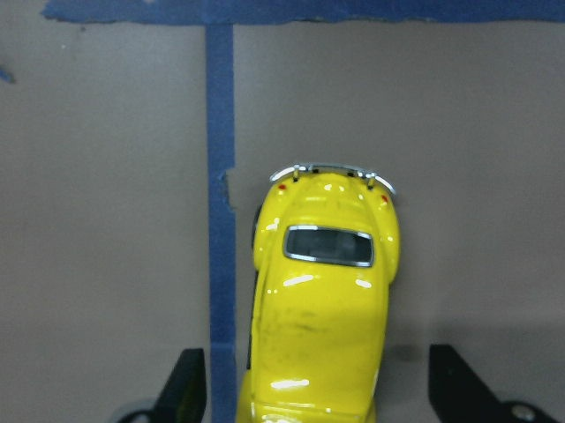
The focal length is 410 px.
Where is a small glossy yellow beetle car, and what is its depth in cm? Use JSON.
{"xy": [327, 240], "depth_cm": 12.2}
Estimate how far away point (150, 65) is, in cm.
15.0
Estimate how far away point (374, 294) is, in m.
0.120
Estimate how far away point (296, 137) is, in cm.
14.9
